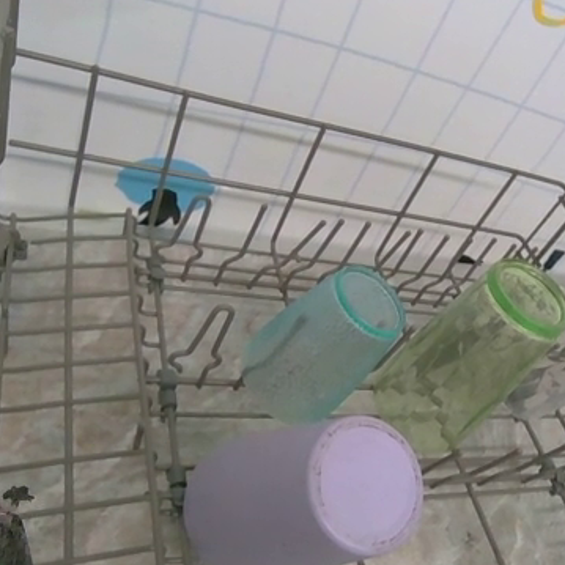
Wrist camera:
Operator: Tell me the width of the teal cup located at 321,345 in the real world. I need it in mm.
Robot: 67
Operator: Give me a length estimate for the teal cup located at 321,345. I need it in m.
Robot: 0.118
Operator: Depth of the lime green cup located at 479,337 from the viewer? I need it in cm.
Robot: 39.1
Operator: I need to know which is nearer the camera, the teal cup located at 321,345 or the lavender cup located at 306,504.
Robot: lavender cup
